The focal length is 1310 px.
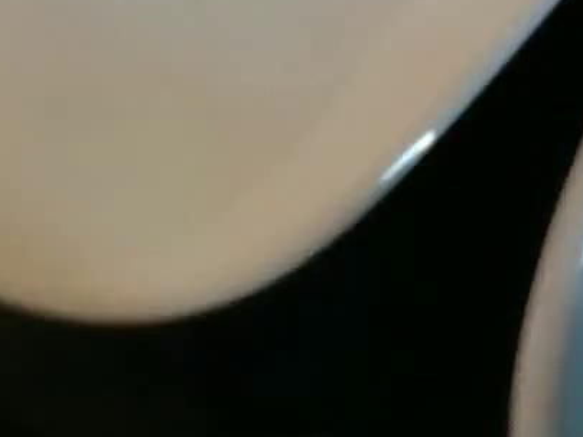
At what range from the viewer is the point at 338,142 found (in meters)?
0.151

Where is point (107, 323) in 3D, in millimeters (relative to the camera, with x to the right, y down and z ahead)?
(-22, 13, 158)

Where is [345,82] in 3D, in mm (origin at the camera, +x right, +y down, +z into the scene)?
(6, -16, 152)

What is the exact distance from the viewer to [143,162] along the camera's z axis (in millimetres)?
150

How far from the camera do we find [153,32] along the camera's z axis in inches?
5.82

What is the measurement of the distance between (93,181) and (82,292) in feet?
0.042

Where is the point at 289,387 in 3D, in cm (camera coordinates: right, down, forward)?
(0.0, 2.1, 16.4)

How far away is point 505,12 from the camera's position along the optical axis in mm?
147

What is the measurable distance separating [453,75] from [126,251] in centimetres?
4.2

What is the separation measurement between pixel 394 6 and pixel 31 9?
0.041 m

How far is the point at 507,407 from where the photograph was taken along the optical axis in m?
0.169

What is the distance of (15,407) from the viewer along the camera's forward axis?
0.522ft

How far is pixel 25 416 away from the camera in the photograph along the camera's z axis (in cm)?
16.0

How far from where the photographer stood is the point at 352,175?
0.149 m

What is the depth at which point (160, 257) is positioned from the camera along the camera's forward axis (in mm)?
152
